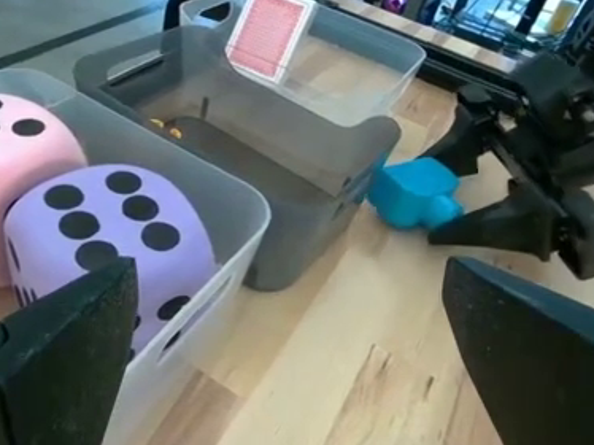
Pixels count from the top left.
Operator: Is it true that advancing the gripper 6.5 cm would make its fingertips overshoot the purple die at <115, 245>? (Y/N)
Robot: N.
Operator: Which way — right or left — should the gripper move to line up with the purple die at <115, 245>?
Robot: left
